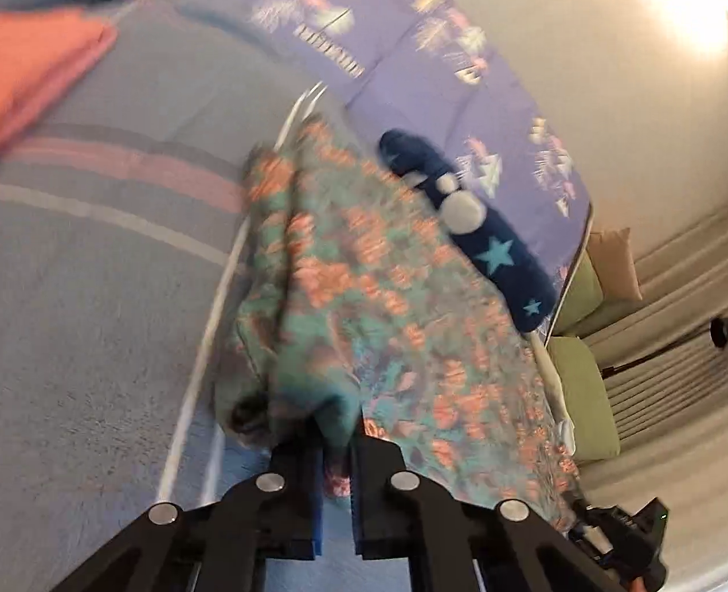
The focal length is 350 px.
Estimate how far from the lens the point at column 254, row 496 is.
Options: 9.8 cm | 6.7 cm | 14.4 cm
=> 6.7 cm
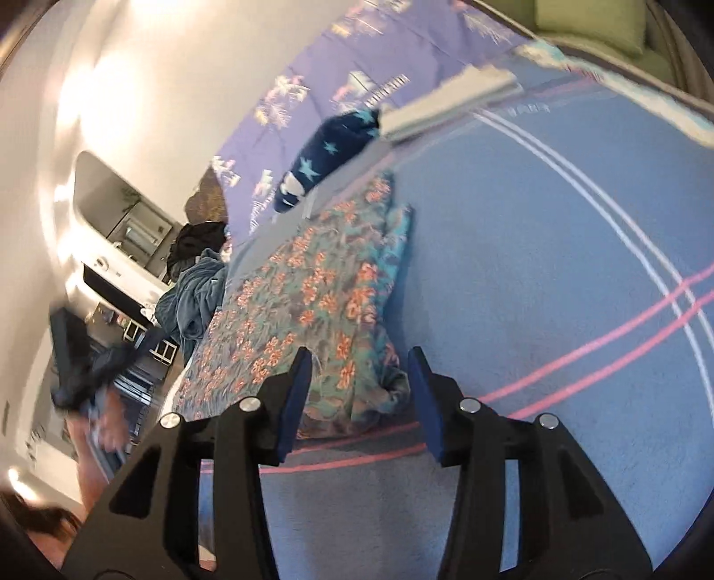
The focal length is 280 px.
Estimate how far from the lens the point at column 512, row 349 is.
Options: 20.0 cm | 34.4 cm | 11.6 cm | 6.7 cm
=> 11.6 cm
